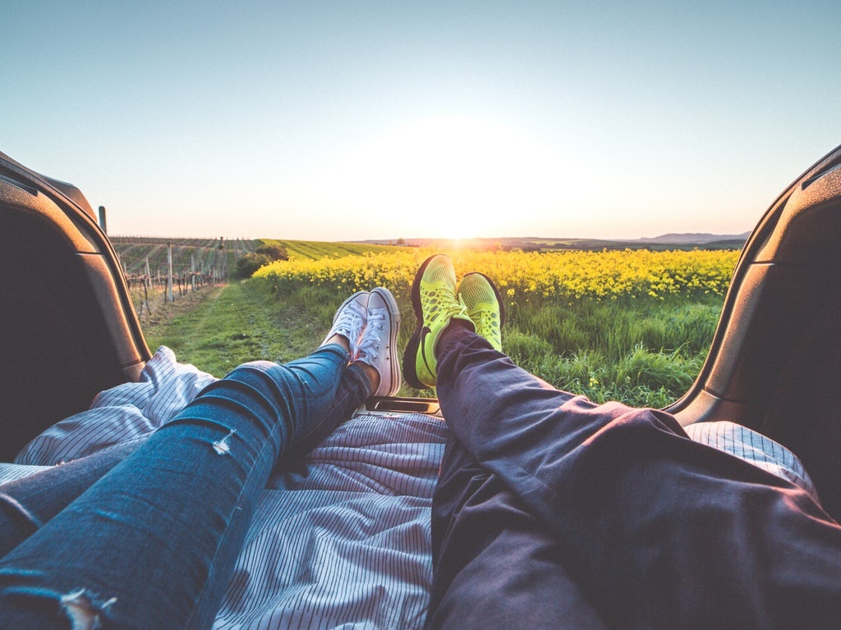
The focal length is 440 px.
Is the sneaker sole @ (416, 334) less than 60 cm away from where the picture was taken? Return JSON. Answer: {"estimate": false}
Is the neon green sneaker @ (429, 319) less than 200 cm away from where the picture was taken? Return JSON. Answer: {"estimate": true}
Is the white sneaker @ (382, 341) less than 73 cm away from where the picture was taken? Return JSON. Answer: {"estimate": false}
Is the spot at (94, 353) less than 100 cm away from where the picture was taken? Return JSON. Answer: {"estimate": true}
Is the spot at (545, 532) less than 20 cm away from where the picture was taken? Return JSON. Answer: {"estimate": false}
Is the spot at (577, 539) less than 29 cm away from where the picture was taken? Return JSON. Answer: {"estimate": false}
